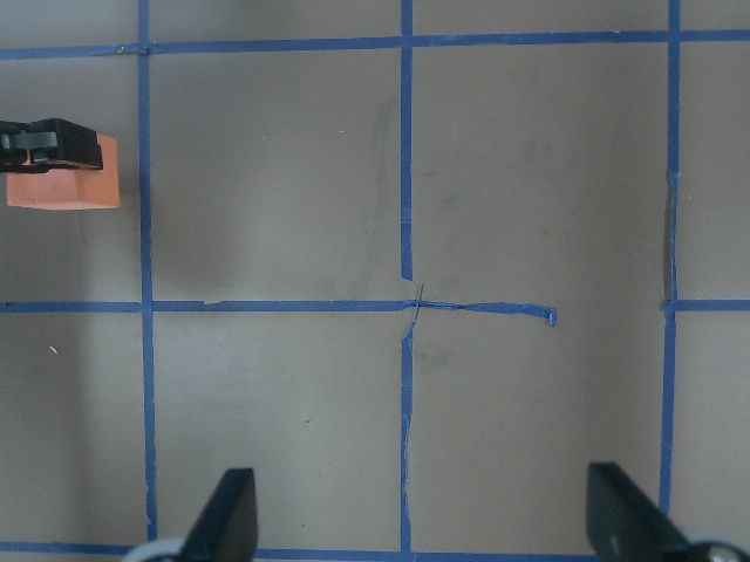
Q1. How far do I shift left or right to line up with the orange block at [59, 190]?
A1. Left by 27.5 cm

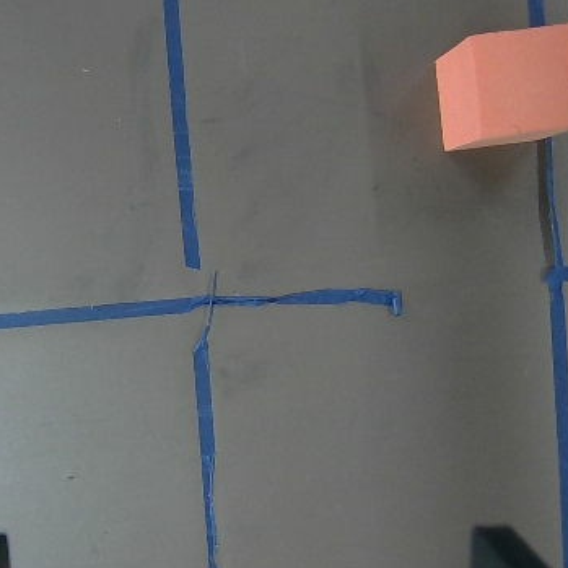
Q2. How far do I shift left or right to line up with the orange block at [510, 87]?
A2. Right by 17.6 cm

